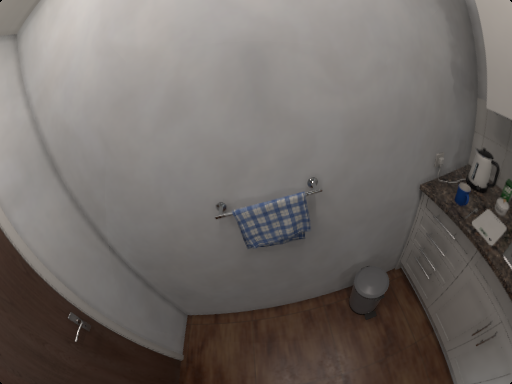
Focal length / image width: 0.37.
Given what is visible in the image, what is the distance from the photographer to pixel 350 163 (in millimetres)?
740

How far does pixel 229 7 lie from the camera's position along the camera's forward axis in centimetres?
40.9

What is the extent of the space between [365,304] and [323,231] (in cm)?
67.5

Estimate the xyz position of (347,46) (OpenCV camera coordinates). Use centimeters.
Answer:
(32.3, -51.3, 48.6)

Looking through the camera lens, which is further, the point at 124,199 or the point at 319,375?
the point at 319,375

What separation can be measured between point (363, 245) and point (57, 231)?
1.77 meters

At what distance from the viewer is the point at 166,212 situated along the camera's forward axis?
0.83 metres

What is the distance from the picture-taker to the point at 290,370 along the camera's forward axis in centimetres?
92.4

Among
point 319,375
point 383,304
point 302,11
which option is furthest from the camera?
point 383,304

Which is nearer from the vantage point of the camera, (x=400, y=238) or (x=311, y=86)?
(x=311, y=86)

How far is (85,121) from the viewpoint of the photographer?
55.3 cm

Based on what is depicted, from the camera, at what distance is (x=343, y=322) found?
43.97 inches

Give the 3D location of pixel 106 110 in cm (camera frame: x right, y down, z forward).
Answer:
(-59.1, -32.2, 54.9)

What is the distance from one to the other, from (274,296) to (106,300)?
1170 millimetres

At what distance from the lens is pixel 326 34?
0.47 metres

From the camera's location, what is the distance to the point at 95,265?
0.79 metres

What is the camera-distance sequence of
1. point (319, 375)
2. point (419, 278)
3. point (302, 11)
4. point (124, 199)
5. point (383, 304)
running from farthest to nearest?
point (383, 304) > point (419, 278) > point (319, 375) > point (124, 199) > point (302, 11)

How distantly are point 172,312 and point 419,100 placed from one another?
2.19 meters

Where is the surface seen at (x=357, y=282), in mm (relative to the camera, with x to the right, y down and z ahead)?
(658, 586, 1029)

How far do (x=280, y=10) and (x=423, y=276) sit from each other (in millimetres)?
1675

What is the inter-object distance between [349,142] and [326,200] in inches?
11.18

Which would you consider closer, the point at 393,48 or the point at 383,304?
the point at 393,48

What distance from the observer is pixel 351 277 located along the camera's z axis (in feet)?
4.14
